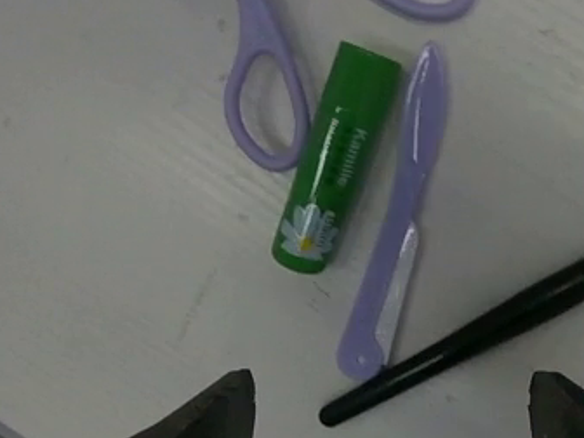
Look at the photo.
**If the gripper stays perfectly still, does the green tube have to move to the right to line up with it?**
Yes

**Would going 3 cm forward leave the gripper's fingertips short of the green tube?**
Yes

